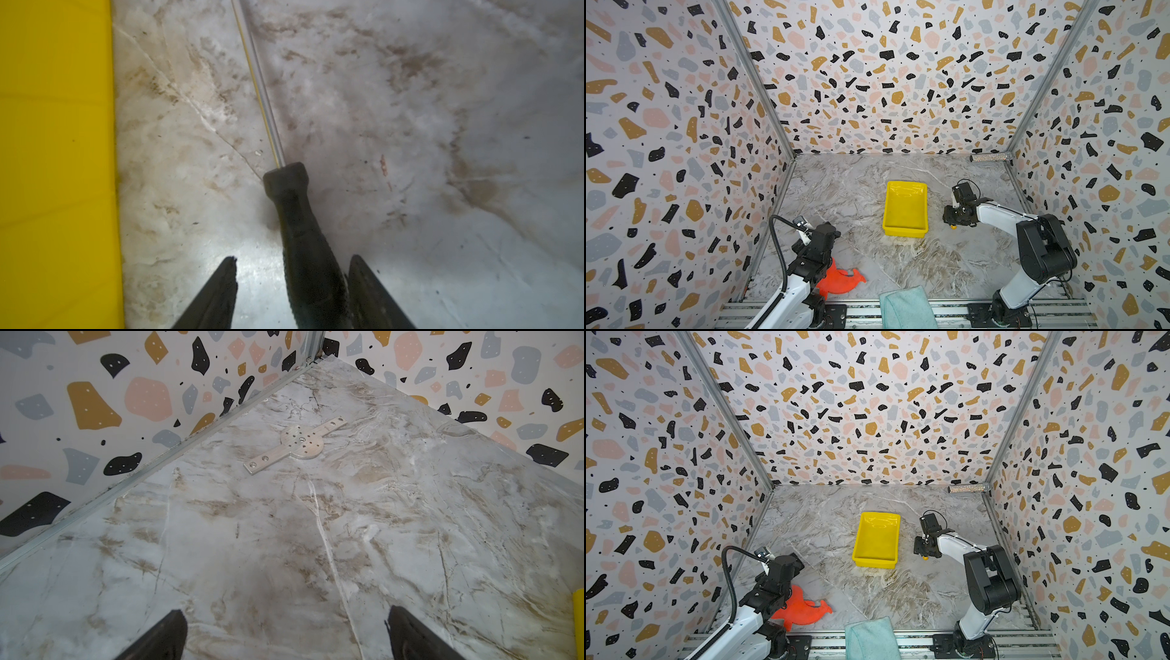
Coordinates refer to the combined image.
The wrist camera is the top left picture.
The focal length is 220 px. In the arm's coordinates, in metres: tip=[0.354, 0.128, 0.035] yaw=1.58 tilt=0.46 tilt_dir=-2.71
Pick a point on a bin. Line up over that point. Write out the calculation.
Bin: at (49, 125)
Going straight down, the gripper lands at: (290, 267)
Gap right in the image ≈ -0.100 m
Gap up in the image ≈ 0.057 m
Image right, in the arm's axes = (cos(yaw), sin(yaw)) = (cos(1.58), sin(1.58)) = (-0.009, 1.000)
Image up, in the arm's axes = (-sin(yaw), cos(yaw)) = (-1.000, -0.009)
Move = gap right × image right + gap up × image up = -0.100 × (-0.009, 1.000) + 0.057 × (-1.000, -0.009) = (-0.056, -0.101) m
New position = tip + move = (0.354, 0.128) + (-0.056, -0.101) = (0.298, 0.027) m
Distance to move = √((-0.056)² + (-0.101)²) = 0.115 m
Lined up already (within 0.02 m)? 0.115 ≥ 0.02, so no
